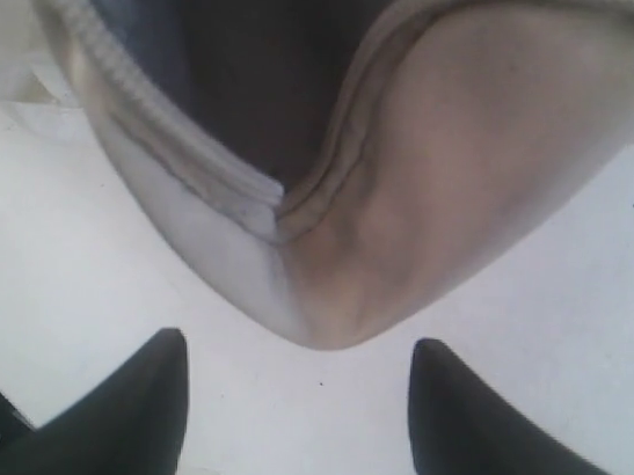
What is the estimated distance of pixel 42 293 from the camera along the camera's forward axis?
0.292 m

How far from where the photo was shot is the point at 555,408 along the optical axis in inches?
12.51

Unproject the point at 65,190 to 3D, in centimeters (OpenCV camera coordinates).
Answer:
(-12.7, -2.4, 28.6)

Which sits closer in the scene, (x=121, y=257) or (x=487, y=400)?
(x=487, y=400)

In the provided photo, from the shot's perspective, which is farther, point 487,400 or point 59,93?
point 59,93

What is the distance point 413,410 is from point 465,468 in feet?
0.092

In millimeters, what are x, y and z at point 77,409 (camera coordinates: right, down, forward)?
(-35, 25, 84)

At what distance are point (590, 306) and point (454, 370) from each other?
24.2cm

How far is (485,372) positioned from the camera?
31.3 cm

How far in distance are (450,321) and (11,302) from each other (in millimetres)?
228

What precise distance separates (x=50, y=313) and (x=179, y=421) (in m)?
0.213

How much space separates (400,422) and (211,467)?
10.4cm

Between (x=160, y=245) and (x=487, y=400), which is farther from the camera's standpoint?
(x=160, y=245)

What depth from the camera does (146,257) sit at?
0.293 m

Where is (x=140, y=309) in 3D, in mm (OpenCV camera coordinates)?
(-91, 38, 296)

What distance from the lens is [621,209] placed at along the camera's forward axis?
12.12 inches

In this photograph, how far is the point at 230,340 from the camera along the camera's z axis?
11.81 inches

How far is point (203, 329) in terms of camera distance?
0.299 meters

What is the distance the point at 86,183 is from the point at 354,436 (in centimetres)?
19.2

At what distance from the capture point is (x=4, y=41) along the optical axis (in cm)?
25.9

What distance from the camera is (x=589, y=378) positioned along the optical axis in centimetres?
31.7
